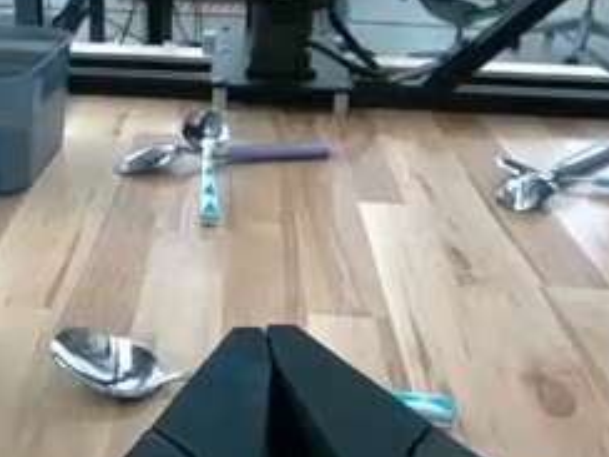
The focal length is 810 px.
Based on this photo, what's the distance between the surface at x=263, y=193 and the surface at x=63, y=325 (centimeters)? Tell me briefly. 20.0 centimeters or so.
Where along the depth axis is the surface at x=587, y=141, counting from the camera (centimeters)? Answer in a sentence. It's roughly 70.5 centimeters from the lens.
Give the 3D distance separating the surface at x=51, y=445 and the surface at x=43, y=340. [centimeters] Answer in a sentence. My estimate is 7.6 centimeters.
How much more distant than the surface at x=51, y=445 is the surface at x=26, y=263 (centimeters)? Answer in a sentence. The gap is 12.5 centimeters.
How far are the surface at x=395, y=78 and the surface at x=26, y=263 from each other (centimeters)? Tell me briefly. ~41.7 centimeters
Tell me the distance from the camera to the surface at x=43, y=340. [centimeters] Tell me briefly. 38.1 centimeters from the camera.
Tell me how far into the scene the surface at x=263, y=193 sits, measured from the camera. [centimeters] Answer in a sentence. The surface at x=263, y=193 sits about 55.6 centimeters away.
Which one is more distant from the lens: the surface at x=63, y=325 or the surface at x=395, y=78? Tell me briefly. Looks like the surface at x=395, y=78.
